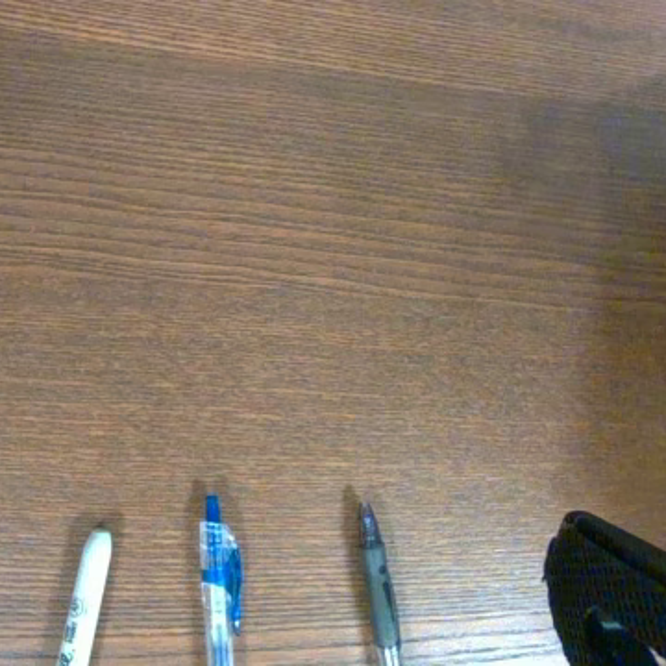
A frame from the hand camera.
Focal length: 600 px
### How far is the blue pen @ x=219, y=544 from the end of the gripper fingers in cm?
15.0

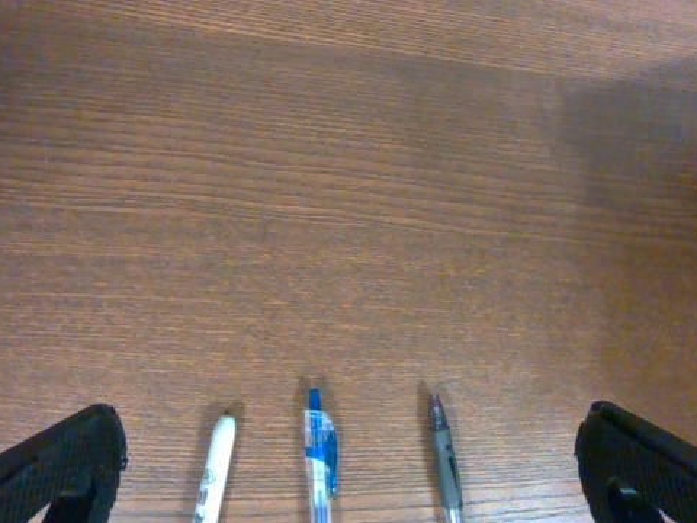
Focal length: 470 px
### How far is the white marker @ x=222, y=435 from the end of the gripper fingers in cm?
15.9

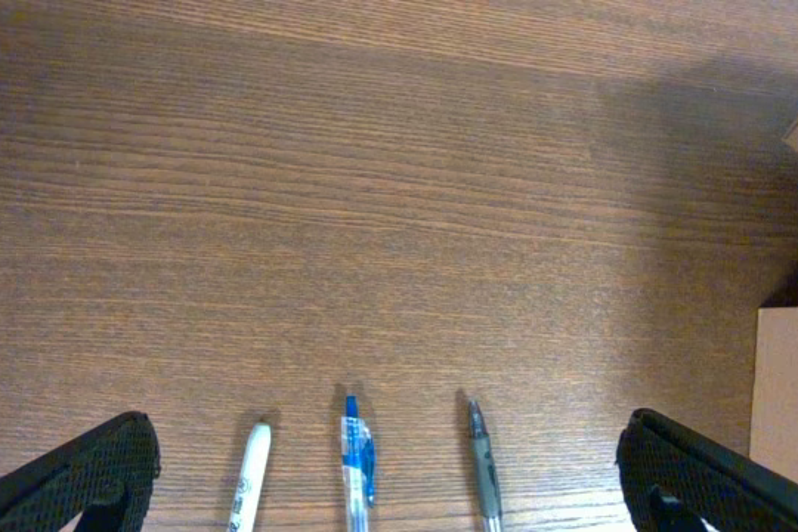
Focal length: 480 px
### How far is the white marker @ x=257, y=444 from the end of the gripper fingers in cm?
15.9

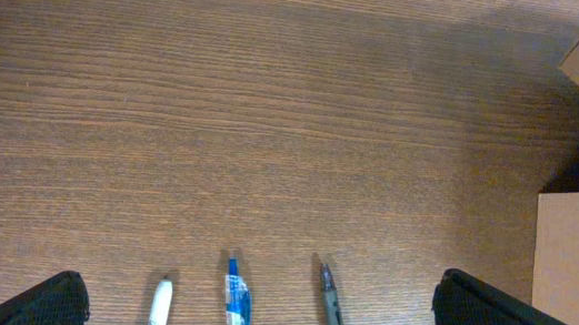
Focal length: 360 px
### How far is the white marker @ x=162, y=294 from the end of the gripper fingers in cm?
15.8

